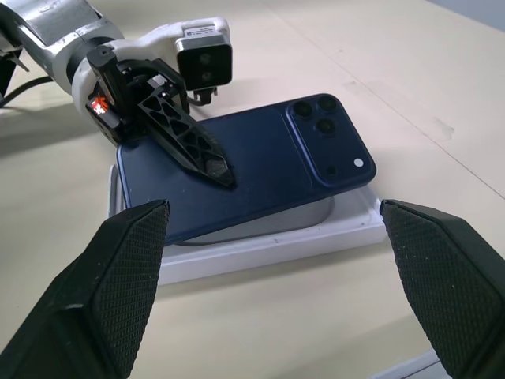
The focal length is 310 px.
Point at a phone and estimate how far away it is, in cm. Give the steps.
Location: (297, 151)
Endpoints: (124, 201), (357, 132)
Span in pixels = √((357 − 124)² + (201 − 132)²) = 243 px
True span ≈ 16.6 cm
Depth = focal length × true span / span in pixels = 310 × 16.6 / 243 = 21.2 cm
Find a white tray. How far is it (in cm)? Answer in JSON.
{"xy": [353, 224], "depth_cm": 22.0}
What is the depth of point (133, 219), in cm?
7.7
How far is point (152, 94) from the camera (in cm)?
19.6
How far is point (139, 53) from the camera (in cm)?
21.0
